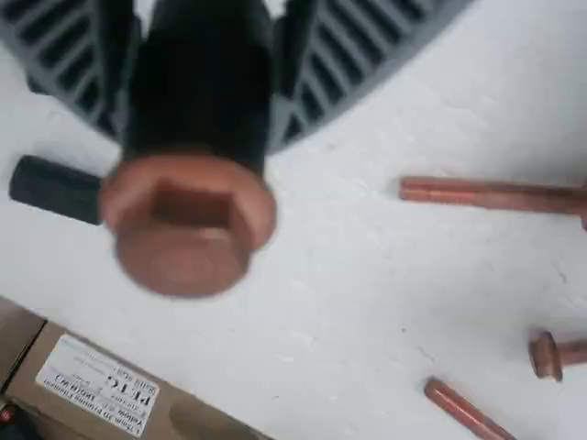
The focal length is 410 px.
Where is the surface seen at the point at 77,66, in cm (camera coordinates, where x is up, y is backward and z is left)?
(2.0, -5.3, 2.9)

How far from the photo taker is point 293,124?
0.063 meters

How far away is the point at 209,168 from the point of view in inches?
1.94

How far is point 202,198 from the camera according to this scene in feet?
0.161

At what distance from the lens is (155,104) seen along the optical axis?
0.176 feet

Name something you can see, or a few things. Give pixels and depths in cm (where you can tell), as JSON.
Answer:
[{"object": "copper bolt", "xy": [187, 220]}, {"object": "black sleeve", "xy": [197, 102], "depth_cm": 5.3}]

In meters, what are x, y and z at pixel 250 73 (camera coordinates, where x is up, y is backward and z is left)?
(0.021, -0.061, 0.008)

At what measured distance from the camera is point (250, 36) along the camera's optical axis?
2.51 inches

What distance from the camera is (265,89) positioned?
63 mm

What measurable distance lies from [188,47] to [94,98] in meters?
0.015

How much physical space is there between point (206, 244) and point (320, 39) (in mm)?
28

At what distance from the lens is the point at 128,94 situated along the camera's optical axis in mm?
58

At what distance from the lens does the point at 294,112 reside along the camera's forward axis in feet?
0.200
